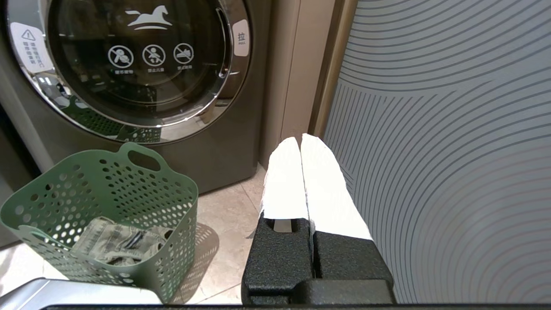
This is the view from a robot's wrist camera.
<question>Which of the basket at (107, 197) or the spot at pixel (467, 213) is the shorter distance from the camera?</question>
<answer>The spot at pixel (467, 213) sits closer.</answer>
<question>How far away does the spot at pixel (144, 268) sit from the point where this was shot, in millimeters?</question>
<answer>That's 592 mm.</answer>
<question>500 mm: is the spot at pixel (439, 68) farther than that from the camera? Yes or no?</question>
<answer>no</answer>
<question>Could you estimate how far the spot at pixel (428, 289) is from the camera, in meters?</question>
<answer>0.509 m.</answer>
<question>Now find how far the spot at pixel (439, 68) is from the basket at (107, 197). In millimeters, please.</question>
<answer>Straight line: 927 mm.</answer>
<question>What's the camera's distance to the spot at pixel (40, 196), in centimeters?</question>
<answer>I'd estimate 70.0 cm.</answer>
